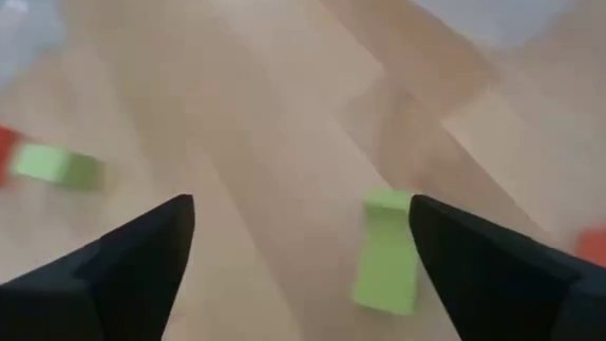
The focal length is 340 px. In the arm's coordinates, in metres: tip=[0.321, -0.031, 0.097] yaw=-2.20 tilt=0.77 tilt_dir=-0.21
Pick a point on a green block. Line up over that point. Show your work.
Green block: at (386, 263)
Where the gripper would land: (351, 231)
Error right in the image: about 0.019 m
Error up in the image: about -0.018 m
Image right, in the arm's axes = (cos(yaw), sin(yaw)) = (cos(-2.20), sin(-2.20)) = (-0.589, -0.808)
Image up, in the arm's axes = (-sin(yaw), cos(yaw)) = (0.808, -0.589)
Move = error right * image right + error up * image up = 0.019 * (-0.589, -0.808) + (-0.018) * (0.808, -0.589) = (-0.026, -0.005) m
Goal = tip + move = (0.321, -0.031) + (-0.026, -0.005) = (0.295, -0.036) m
Length of the move = sqrt((-0.026)^2 + (-0.005)^2) = 0.026 m
Lined up before moving (within 0.02 m)? 0.026 >= 0.02, so no
